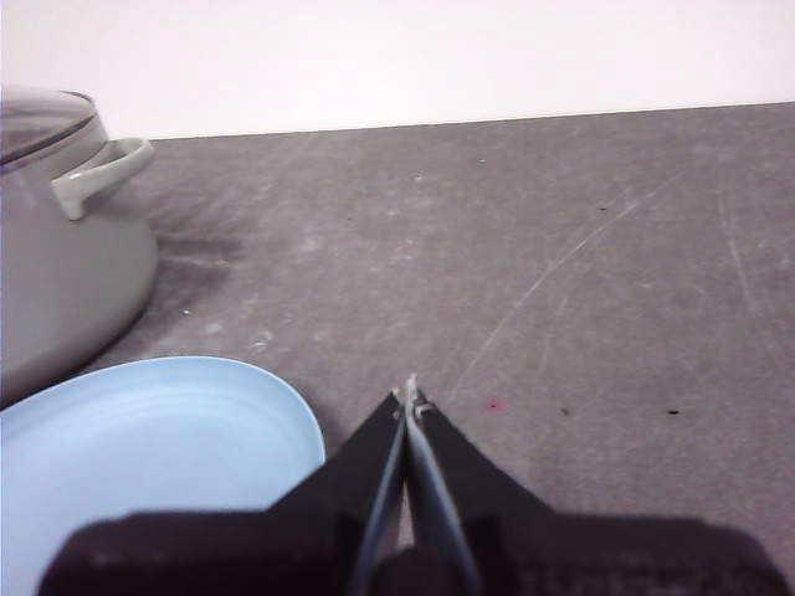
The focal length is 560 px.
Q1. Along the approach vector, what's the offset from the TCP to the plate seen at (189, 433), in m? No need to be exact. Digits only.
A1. 0.13

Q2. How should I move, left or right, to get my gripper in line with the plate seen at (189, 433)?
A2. left

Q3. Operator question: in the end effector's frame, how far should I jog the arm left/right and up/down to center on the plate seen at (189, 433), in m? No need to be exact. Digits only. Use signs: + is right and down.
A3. [-0.11, 0.10]

